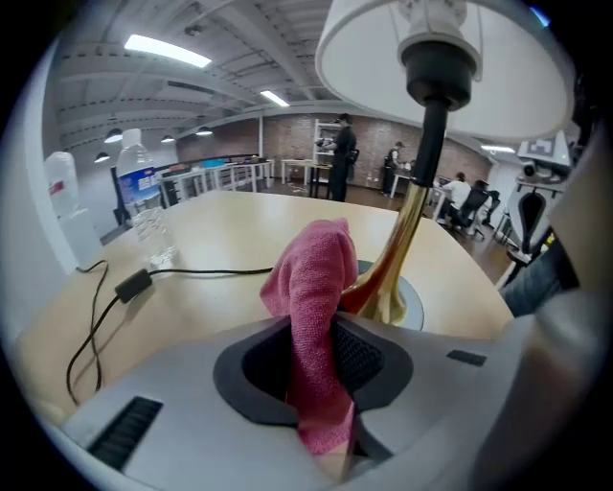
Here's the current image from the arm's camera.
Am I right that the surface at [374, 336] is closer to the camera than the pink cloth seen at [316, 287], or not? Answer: yes
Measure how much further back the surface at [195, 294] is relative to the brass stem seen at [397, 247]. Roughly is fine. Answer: 5 cm
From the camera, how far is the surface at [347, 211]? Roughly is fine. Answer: 46 cm
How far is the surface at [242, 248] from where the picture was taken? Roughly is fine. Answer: 26 cm
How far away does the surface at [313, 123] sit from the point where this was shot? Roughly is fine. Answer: 400 cm
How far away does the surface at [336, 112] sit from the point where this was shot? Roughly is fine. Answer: 364 cm
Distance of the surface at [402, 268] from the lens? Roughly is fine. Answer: 23 cm
